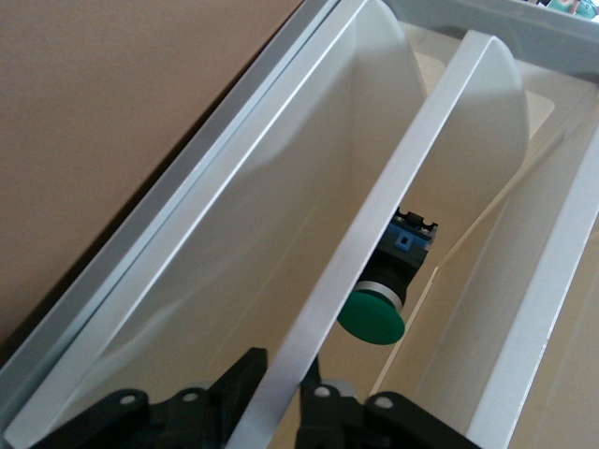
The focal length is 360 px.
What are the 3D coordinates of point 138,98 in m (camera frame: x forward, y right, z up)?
(0.126, -0.058, 0.046)

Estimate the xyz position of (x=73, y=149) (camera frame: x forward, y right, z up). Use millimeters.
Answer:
(115, -73, 25)

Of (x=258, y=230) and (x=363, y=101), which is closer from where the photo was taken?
(x=258, y=230)

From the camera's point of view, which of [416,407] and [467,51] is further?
[467,51]

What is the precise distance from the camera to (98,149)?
0.123 meters

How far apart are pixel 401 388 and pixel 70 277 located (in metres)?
0.227

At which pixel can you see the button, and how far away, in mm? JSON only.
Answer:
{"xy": [389, 280], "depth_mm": 197}

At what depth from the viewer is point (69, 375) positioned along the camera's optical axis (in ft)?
0.397

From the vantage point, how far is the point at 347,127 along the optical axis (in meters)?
0.265

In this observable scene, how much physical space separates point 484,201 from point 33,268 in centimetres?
28.0

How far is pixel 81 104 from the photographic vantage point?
11.0cm

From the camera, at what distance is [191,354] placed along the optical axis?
8.18 inches

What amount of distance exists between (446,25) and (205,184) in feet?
0.498

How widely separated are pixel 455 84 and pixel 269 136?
0.302ft

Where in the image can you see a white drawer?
[309, 280]

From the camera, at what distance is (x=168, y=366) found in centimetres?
18.8

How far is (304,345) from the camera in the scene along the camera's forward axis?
0.400ft

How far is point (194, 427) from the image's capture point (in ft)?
0.306
